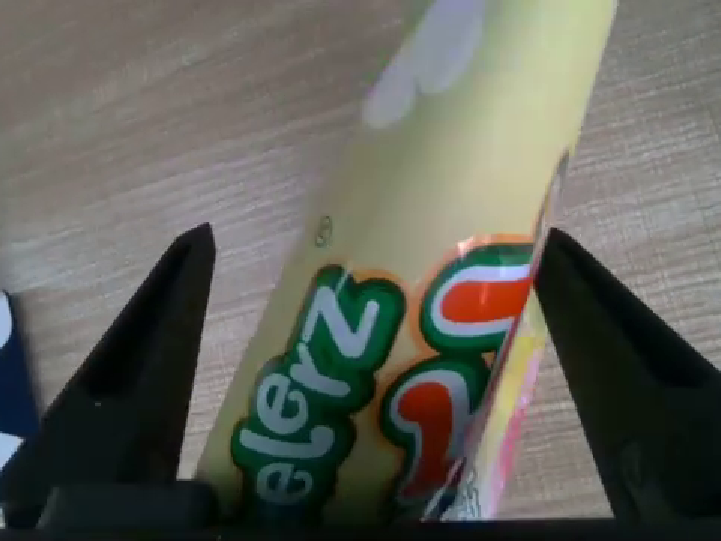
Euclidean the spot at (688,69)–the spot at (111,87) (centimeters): 22.6
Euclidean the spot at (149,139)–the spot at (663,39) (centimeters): 19.9
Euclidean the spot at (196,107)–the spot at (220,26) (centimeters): 3.4
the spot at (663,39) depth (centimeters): 17.3
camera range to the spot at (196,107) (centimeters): 20.0
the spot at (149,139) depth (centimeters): 20.7
